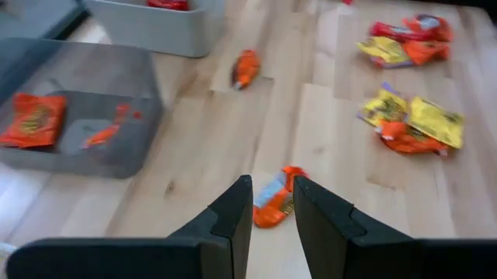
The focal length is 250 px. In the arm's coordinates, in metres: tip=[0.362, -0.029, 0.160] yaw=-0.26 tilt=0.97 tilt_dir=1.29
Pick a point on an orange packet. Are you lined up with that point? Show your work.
Orange packet: at (272, 205)
Going straight down, the gripper lands at: (256, 259)
Error right in the picture ≈ 0.016 m
Error up in the picture ≈ 0.049 m
Picture right, in the arm's axes = (cos(yaw), sin(yaw)) = (cos(-0.26), sin(-0.26)) = (0.966, -0.257)
Picture up, in the arm's axes = (-sin(yaw), cos(yaw)) = (0.257, 0.966)
Move = error right · picture right + error up · picture up = 0.016 · (0.966, -0.257) + 0.049 · (0.257, 0.966) = (0.028, 0.043) m
Goal = tip + move = (0.362, -0.029) + (0.028, 0.043) = (0.390, 0.014) m
Distance to move = √(0.028² + 0.043²) = 0.051 m
Lined up (within 0.02 m)? 0.051 ≥ 0.02, so no
